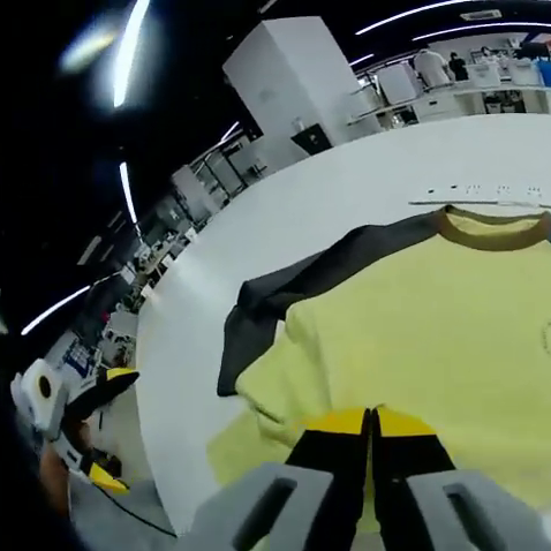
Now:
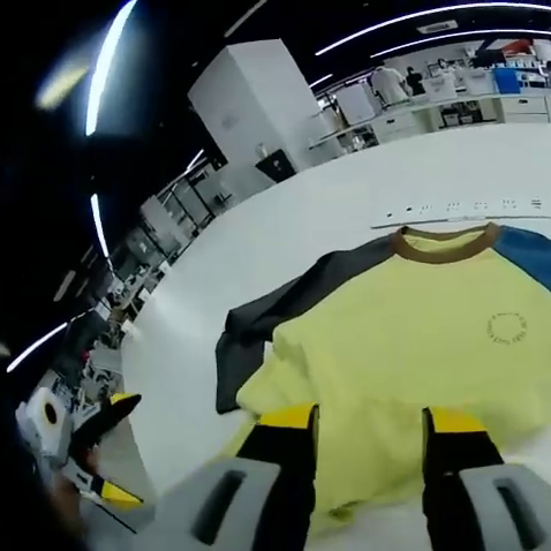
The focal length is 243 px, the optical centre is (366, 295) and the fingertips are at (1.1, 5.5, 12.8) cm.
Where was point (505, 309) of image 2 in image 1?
out of view
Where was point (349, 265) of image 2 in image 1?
[383, 242]
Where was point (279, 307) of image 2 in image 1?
[298, 282]
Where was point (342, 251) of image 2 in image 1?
[376, 226]
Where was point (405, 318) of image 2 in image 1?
[444, 311]
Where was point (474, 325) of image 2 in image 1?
[523, 331]
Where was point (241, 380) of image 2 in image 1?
[247, 361]
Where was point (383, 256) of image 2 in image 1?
[422, 235]
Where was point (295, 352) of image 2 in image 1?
[309, 335]
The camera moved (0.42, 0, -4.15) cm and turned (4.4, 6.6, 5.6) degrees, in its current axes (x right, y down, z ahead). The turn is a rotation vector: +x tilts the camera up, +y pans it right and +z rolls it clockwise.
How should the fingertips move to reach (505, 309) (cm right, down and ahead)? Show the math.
Match in image 1: out of view, so can't triangulate
Depth ~ 19.1 cm
Right of the camera ~ 12.4 cm
Down from the camera ~ 1.3 cm
Offset = (right, down, depth) - fingertips = (12.4, 1.3, 19.1) - (1.1, 5.5, 12.8) = (11.3, -4.2, 6.3) cm
Would closing now pinch that exact spot? no
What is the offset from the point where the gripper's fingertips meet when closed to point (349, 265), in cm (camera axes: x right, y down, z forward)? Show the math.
Match in image 1: (383, 242)
Lens distortion: small
With the camera's turn undone = (383, 242) rotated by (-4.4, -6.6, -5.6) degrees = (351, 261)
Shift in y = 261 - 265 = -4 px, too small to triangulate
Depth ~ 32.3 cm
Right of the camera = (x - centre x) * depth / focal length = (349 - 366) * 32.3 / 243 = -2.3 cm
Down from the camera = (y - centre y) * depth / focal length = (265 - 295) * 32.3 / 243 = -4.0 cm
Offset = (right, down, depth) - fingertips = (-2.3, -4.0, 32.3) - (1.1, 5.5, 12.8) = (-3.4, -9.5, 19.5) cm
Would closing now pinch that exact spot? no
